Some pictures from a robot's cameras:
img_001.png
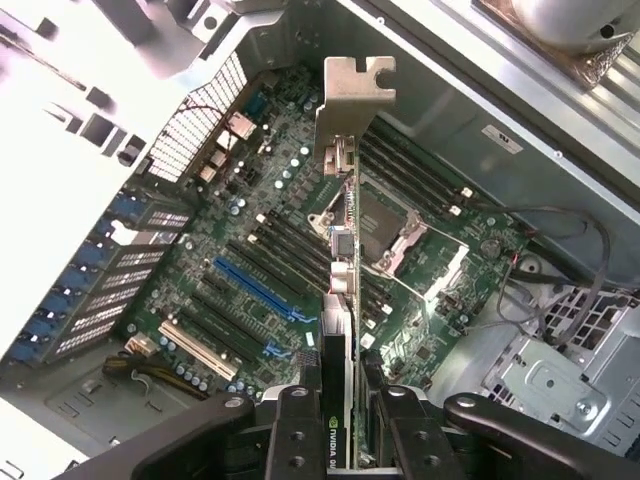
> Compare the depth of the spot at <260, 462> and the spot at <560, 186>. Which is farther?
spot at <560, 186>
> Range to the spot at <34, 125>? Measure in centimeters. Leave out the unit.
39.6
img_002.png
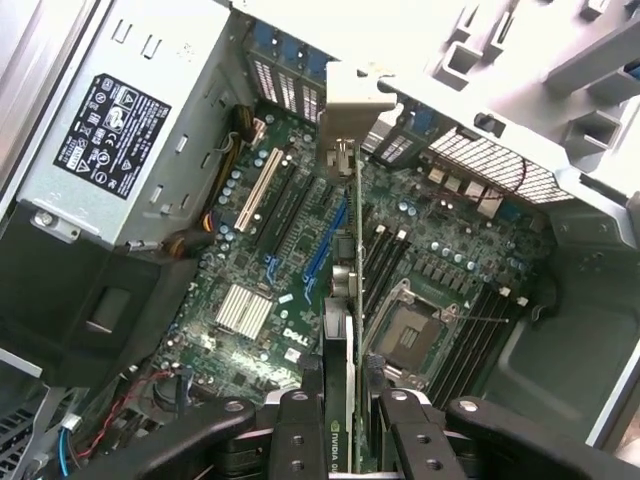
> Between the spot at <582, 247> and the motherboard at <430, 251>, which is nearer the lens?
spot at <582, 247>
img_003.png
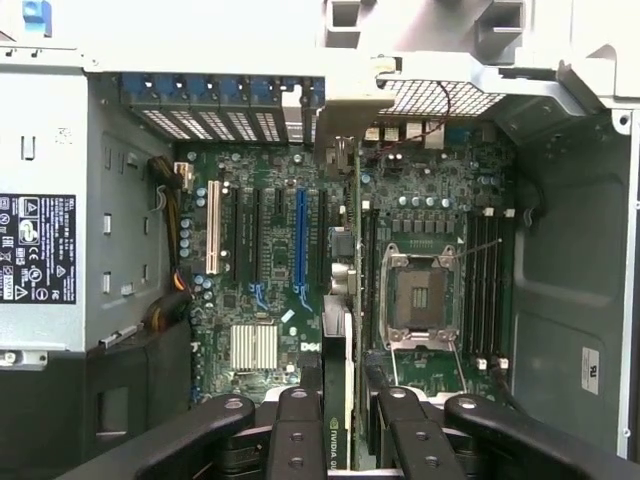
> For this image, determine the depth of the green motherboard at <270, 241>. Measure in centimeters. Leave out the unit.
37.4
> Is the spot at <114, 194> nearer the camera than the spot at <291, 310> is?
yes
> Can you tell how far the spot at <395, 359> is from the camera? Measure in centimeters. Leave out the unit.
37.9
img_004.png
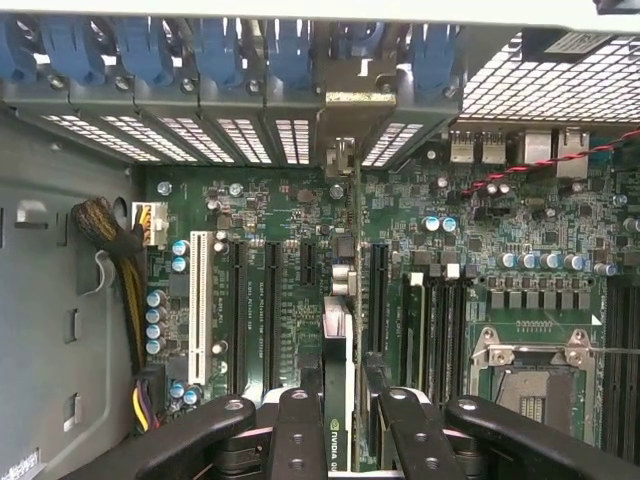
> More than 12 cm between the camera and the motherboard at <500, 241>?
yes
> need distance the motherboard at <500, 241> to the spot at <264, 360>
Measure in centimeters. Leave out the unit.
15.6
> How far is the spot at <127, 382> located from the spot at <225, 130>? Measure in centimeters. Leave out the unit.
16.0
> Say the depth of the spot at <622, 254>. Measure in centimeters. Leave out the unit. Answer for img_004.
23.4
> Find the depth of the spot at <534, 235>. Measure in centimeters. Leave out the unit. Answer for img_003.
35.5
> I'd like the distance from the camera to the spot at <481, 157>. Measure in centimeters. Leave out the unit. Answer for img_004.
21.8
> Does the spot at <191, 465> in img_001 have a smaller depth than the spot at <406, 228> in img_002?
yes
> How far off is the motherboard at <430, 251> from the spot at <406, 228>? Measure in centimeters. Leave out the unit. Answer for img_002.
3.3
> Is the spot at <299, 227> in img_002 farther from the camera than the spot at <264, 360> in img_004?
yes
